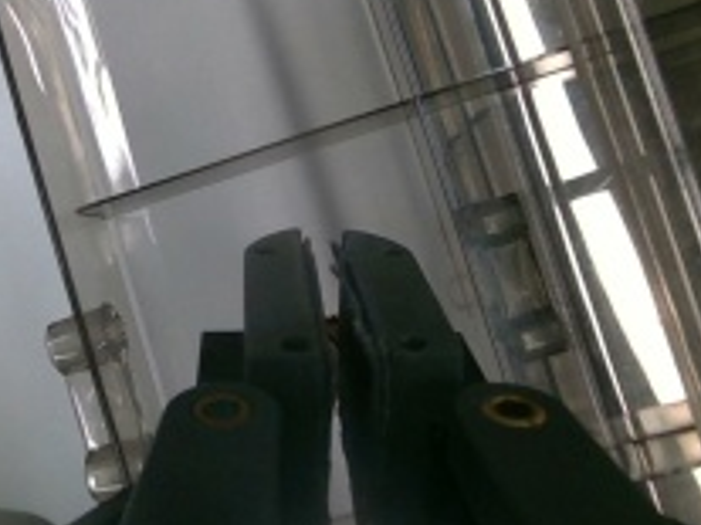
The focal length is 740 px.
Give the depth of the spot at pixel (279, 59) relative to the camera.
Approximately 21.3 centimetres.
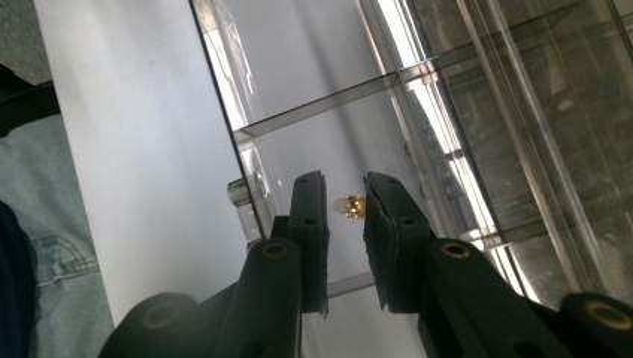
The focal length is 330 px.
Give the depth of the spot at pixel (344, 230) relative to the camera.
Approximately 20.3 centimetres.
